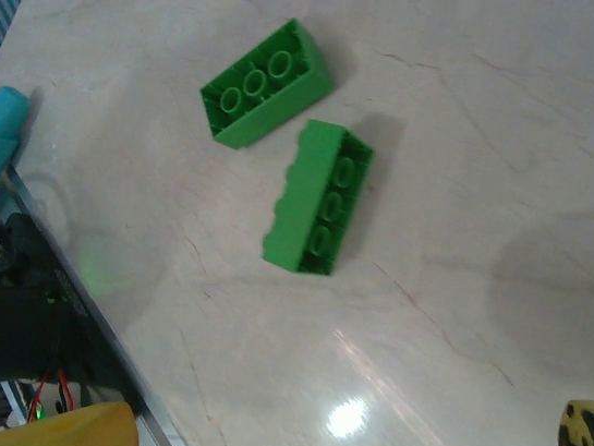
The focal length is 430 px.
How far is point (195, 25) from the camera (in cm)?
26.2
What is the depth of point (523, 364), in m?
0.164
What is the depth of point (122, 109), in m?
0.290
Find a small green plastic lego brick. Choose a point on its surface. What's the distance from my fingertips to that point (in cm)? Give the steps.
Where the fingertips would meet: at (347, 424), depth ≈ 9.3 cm
Small green plastic lego brick: at (281, 76), depth ≈ 20.1 cm
Forward = object depth − fingertip depth = 20.1 − 9.3 = 10.8 cm
Right of the fingertips ≈ -2.9 cm
Down from the fingertips ≈ -12.3 cm
Straight-line distance = √(forward² + right² + down²) = √(10.8² + (-2.9)² + (-12.3)²) = 16.6 cm
